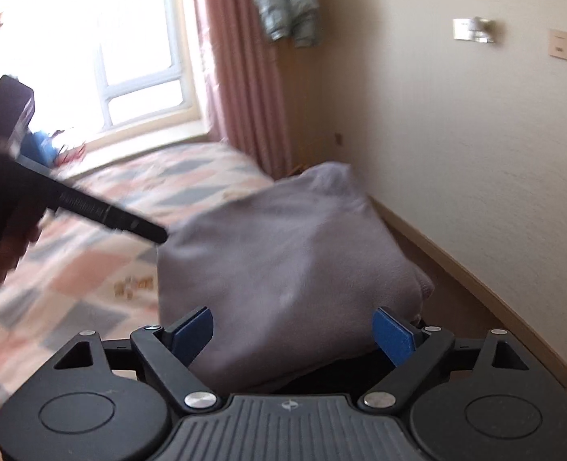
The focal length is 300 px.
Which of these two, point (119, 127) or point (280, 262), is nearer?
point (280, 262)

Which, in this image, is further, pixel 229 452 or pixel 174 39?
pixel 174 39

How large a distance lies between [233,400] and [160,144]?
82.32 inches

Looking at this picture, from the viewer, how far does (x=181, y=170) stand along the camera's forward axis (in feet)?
3.30

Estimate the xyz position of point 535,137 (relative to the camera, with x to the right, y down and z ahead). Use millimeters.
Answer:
(776, -300, 667)

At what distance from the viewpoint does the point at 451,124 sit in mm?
1001

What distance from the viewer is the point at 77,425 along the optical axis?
0.04 metres

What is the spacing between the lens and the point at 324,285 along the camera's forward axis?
17.5 cm

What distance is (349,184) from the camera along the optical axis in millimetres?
272

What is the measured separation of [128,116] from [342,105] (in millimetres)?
1902

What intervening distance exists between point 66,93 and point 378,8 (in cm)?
252.3

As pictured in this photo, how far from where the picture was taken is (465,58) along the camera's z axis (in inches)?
31.82

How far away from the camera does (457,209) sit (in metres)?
1.11

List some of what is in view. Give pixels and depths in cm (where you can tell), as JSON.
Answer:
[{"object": "window", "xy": [91, 50]}, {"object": "pale padded jacket", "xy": [288, 5], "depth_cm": 126.0}]

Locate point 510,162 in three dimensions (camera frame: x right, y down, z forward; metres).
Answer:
(0.758, -0.240, 0.794)

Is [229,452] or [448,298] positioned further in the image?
[448,298]

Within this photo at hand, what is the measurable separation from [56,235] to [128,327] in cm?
62.1

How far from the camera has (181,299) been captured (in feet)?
0.61
